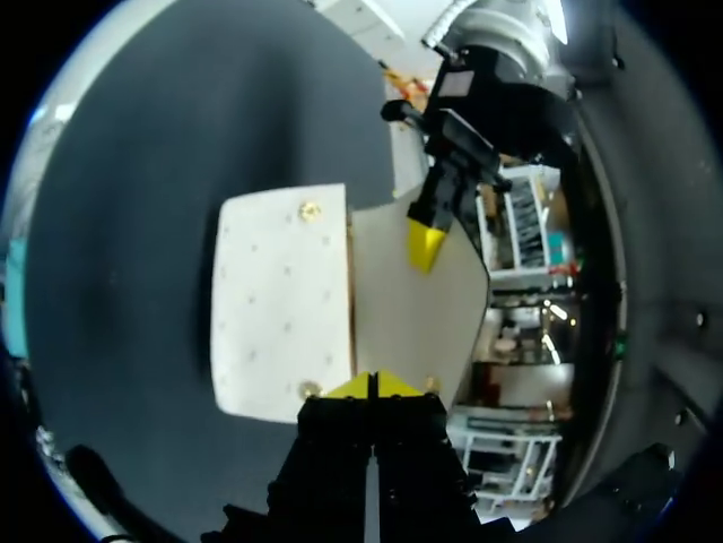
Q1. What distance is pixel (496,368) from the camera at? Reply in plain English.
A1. About 3.84 m from the camera.

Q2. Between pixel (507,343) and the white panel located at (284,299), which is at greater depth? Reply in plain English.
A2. Looks like pixel (507,343).

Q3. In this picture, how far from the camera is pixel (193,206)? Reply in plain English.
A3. I'd say 0.20 m.

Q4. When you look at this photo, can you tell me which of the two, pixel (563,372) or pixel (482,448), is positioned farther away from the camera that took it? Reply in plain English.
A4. Pixel (563,372), by depth.

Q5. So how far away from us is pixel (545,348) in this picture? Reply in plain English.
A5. The depth is 3.35 m.

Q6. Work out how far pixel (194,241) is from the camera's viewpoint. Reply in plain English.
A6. It's roughly 0.20 m from the lens.

